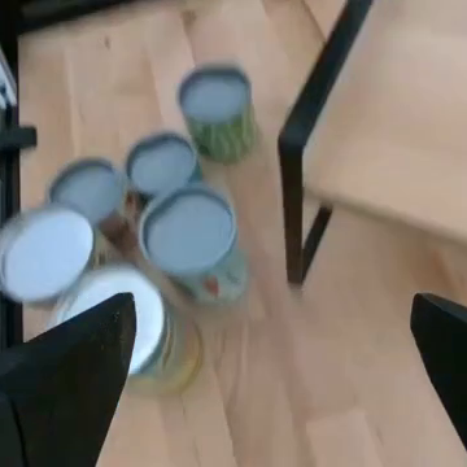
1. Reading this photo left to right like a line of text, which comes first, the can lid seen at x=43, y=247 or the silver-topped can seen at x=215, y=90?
the can lid
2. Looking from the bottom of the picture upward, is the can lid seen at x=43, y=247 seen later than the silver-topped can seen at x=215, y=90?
no
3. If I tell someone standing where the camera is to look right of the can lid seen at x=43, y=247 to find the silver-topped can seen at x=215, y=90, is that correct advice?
yes
